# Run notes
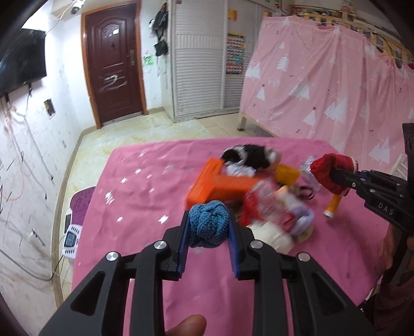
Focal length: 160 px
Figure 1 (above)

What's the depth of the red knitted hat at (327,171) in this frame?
157 mm
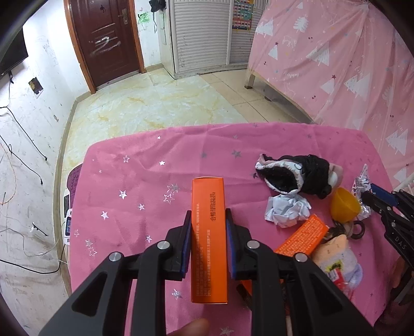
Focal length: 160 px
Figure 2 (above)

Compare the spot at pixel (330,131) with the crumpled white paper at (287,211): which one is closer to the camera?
the crumpled white paper at (287,211)
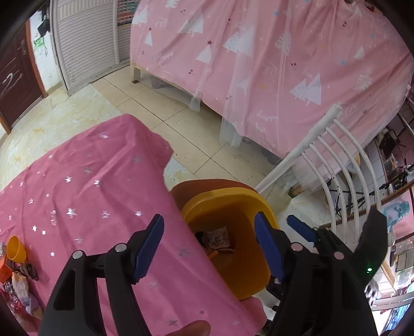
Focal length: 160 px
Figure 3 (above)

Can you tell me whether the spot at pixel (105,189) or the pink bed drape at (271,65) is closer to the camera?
the spot at pixel (105,189)
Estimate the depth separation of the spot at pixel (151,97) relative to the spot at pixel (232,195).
1002 mm
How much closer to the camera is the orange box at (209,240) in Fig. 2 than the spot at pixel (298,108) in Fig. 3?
687 mm
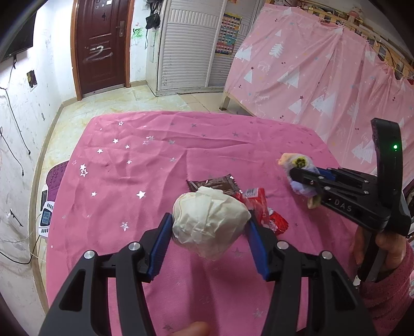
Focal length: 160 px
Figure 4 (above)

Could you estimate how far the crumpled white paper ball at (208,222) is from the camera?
90 mm
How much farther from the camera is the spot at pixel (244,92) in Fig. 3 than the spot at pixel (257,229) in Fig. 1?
716 mm
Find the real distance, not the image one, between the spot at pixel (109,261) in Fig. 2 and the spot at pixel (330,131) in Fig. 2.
341 mm
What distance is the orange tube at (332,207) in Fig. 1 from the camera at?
180 mm
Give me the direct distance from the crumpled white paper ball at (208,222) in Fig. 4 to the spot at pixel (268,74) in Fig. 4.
1591 mm
